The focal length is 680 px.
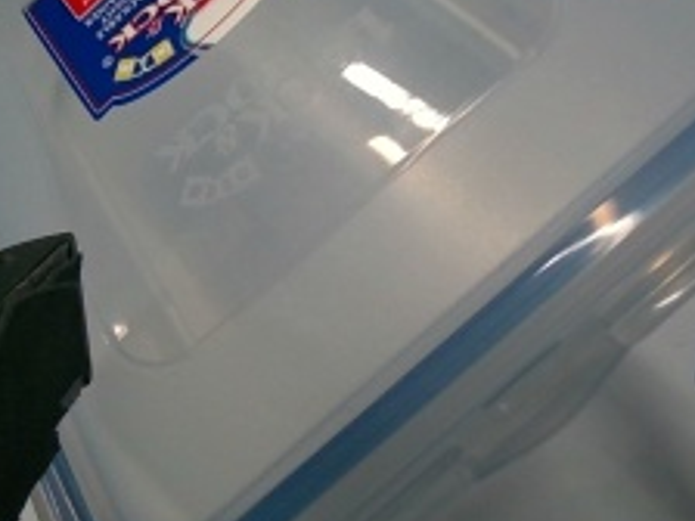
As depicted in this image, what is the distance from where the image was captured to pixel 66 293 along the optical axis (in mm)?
80

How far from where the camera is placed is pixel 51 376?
0.078 meters

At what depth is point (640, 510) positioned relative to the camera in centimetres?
13.2

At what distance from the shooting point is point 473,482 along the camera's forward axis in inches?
5.52

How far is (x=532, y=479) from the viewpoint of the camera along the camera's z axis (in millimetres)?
140

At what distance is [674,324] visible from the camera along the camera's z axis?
140 mm

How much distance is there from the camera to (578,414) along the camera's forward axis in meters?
0.139
